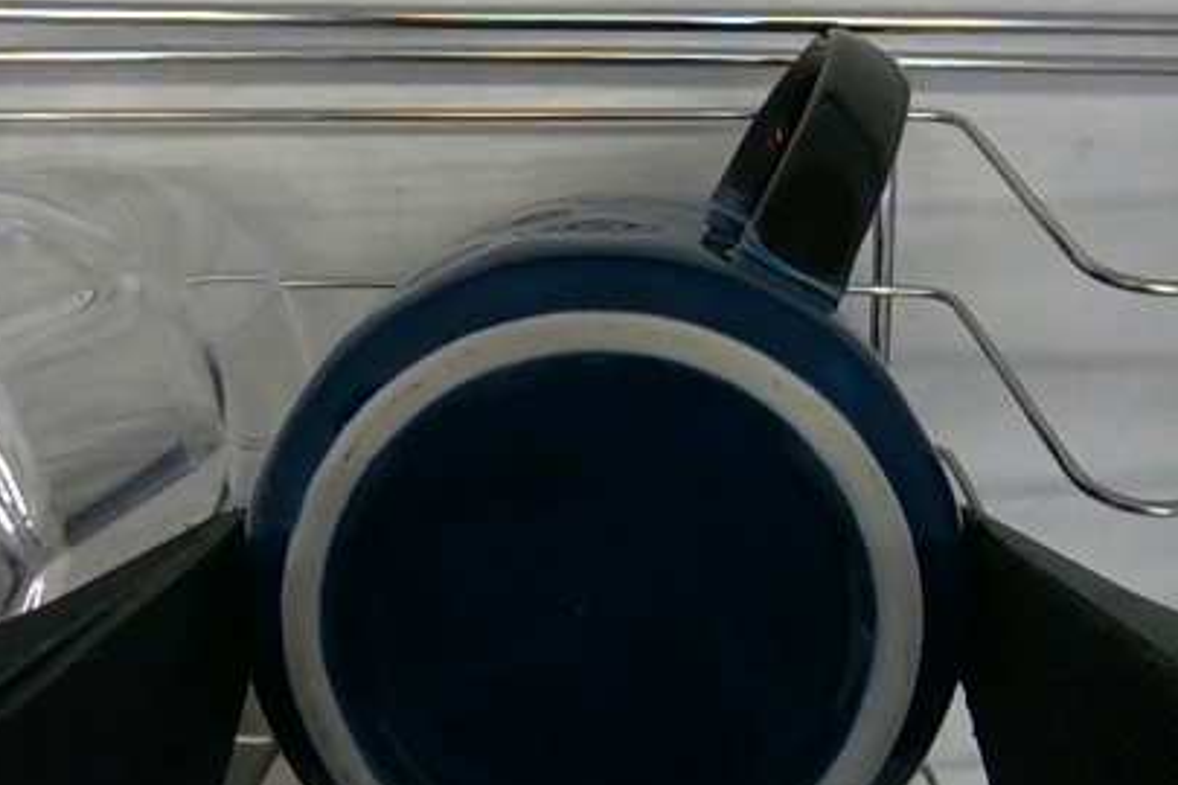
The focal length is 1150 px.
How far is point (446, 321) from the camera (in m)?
0.120
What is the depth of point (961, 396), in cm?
23.5
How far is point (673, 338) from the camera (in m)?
0.118
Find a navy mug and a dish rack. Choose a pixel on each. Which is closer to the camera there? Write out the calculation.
Navy mug: pixel (603, 527), depth ≈ 12.2 cm
Dish rack: pixel (1109, 47), depth ≈ 22.4 cm
Compare the depths: 12.2 < 22.4
Closer: navy mug
